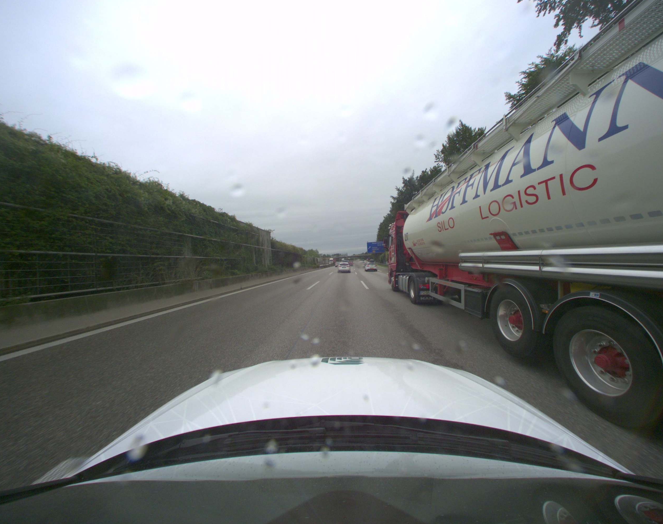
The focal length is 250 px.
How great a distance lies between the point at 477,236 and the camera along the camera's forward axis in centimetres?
475

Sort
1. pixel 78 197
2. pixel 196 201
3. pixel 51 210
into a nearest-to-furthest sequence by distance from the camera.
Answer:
pixel 51 210
pixel 78 197
pixel 196 201

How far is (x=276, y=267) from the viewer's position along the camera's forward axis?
26.0 m

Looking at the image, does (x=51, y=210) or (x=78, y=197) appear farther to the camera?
(x=78, y=197)

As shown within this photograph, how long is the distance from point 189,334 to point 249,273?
12726mm

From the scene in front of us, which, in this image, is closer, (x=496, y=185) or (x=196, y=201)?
(x=496, y=185)

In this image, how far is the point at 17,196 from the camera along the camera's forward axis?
19.0ft

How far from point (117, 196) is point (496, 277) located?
34.5ft

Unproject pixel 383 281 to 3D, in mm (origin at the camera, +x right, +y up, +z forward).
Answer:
(4035, -1452, 19261)

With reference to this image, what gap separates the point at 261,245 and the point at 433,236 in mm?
18384

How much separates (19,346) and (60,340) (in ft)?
1.71

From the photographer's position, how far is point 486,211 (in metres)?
4.18

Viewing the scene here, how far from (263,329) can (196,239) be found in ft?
28.1

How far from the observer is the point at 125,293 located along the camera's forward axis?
7.68m

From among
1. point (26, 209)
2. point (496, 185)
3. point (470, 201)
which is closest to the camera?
point (496, 185)

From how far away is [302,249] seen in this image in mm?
40663

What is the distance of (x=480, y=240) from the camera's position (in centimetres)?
470

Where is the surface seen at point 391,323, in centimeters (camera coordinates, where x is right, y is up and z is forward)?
(148, -149, 623)

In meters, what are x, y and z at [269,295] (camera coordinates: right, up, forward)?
(-2.83, -1.55, 11.87)

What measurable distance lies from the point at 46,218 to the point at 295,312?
654 centimetres

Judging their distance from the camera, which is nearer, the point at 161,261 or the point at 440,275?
the point at 440,275

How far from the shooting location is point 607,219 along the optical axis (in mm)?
2393

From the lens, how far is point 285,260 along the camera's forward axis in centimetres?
3004
